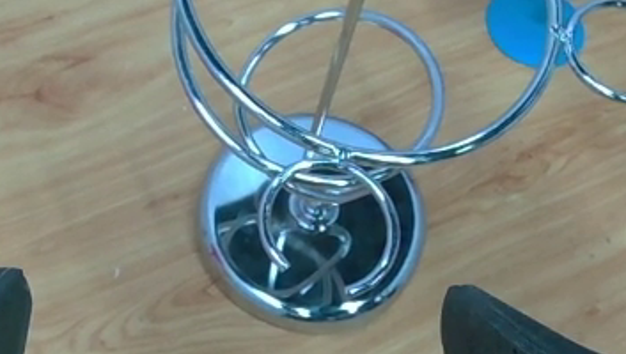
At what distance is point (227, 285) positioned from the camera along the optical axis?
464mm

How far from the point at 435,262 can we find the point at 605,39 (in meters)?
0.23

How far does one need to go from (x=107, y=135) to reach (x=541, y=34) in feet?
1.08

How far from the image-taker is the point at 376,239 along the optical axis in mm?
483

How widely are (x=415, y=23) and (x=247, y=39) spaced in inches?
5.02

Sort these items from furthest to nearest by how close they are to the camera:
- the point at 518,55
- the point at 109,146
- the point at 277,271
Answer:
the point at 518,55
the point at 109,146
the point at 277,271

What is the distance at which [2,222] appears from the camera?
0.47 m

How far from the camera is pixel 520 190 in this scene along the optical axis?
0.54 m

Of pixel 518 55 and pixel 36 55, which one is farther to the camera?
pixel 518 55

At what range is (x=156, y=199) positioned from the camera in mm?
493

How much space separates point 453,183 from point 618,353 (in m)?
0.15

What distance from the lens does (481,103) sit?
56.2cm

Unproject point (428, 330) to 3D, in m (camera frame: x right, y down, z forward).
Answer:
(0.070, 0.096, 0.484)

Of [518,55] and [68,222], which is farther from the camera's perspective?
[518,55]

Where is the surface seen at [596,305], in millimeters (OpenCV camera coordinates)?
(181, 83, 509)

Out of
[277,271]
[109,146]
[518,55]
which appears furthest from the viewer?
[518,55]

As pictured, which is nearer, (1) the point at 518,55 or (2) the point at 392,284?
(2) the point at 392,284

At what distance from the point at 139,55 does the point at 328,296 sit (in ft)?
0.72

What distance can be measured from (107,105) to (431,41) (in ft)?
0.79

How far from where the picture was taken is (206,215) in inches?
18.71

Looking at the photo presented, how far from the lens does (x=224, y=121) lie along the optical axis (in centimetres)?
52.5

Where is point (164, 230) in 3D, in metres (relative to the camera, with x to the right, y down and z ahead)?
(-0.096, 0.035, 0.485)

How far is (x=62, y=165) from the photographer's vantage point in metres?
0.49
